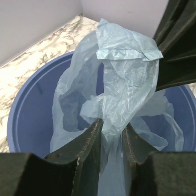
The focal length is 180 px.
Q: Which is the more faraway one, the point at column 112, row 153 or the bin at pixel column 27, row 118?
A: The bin at pixel column 27, row 118
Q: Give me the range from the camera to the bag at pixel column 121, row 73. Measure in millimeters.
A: 127 mm
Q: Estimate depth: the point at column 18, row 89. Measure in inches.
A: 24.4 in
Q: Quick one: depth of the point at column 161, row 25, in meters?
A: 0.136 m
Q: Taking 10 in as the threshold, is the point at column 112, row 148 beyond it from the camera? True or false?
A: False
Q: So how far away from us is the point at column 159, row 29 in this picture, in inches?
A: 5.4 in
